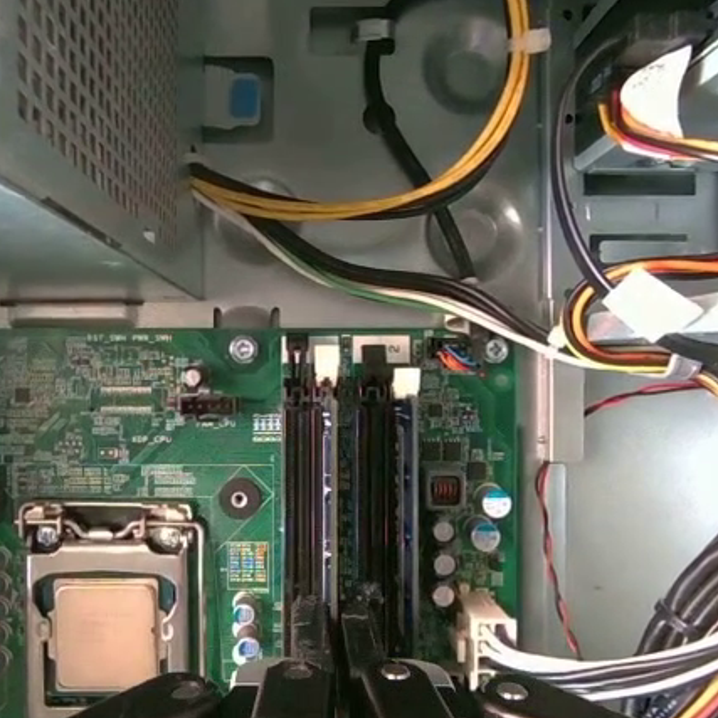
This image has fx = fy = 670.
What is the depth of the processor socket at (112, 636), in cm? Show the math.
Real size ≈ 3.0 cm
Opposite edges: (51, 636), (157, 636)
Size in pixels = 157 - 51 = 106 px
Distance = focal length * real size / size in pixels = 670 * 3.0 / 106 = 19.0 cm
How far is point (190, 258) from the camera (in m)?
0.182
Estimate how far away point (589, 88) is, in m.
0.164
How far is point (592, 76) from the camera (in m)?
0.154
